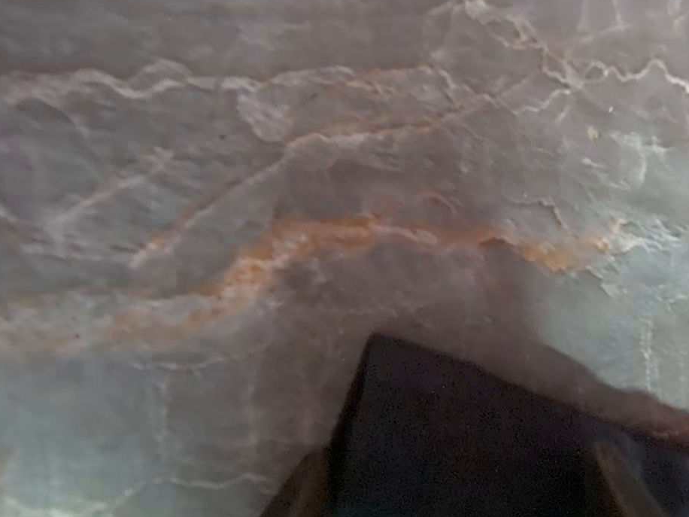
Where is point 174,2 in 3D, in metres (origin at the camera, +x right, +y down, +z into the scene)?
(-0.030, -0.043, 0.096)

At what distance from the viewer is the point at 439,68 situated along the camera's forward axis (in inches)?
3.93

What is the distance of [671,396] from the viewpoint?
11.3 cm

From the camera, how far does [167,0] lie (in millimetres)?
96

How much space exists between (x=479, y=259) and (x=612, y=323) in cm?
3.6

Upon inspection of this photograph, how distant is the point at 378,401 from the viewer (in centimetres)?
10.8

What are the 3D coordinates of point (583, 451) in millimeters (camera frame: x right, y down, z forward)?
(54, 41, 111)

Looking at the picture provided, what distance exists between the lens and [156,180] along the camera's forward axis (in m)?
0.100

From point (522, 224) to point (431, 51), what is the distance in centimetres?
4.0

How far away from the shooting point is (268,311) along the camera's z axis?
10.4cm

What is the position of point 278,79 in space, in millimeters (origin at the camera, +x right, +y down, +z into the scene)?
(-12, -32, 98)

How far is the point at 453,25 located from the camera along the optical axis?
99mm

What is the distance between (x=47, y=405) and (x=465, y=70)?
0.310ft

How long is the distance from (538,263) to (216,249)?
6.5 cm

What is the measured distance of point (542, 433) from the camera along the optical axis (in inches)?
4.35

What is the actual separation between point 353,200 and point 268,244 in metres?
0.017

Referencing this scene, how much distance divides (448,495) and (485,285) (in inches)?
1.62

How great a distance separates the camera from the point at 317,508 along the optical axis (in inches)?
3.55
